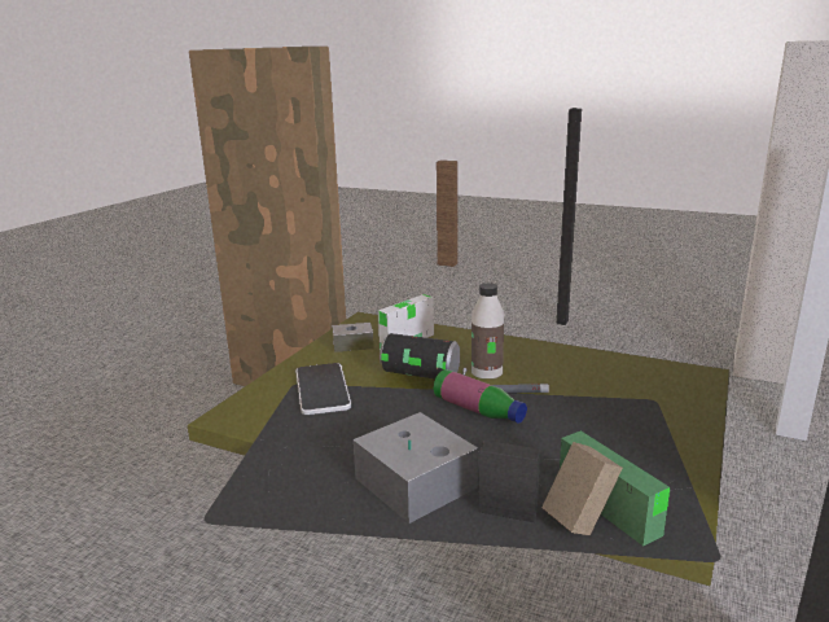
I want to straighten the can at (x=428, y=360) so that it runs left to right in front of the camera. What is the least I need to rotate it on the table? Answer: About 21°.
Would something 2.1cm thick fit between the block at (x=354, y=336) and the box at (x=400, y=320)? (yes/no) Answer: No.
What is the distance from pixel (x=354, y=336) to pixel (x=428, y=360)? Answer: About 19.6cm.
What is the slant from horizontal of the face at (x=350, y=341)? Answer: About 89°.
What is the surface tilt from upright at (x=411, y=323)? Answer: About 0°.
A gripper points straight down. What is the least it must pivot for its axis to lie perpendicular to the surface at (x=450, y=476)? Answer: About 90°.
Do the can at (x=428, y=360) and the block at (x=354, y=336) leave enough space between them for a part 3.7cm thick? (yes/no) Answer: Yes.
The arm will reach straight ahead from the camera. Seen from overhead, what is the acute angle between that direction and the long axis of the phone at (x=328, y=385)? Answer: About 12°.
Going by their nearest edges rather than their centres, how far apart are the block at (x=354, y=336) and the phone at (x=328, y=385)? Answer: About 6.3cm.
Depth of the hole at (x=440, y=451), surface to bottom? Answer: About 1.1cm.
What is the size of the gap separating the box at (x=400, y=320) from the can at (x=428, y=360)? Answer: About 3.8cm.
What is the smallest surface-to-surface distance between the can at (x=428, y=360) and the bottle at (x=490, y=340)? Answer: About 1.9cm.
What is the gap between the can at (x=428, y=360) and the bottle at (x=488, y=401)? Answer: About 1.5cm.
